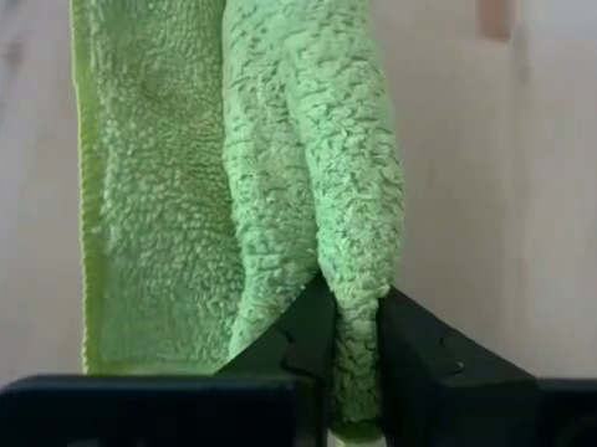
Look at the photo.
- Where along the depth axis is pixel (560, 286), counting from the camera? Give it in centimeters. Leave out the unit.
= 13.8
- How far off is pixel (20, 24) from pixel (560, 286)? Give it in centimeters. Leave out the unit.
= 21.2
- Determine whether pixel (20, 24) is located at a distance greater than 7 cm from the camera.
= Yep.
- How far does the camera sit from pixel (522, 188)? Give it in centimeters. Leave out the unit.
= 14.4
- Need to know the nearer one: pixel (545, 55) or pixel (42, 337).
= pixel (42, 337)
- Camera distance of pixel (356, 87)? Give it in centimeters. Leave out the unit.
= 9.9
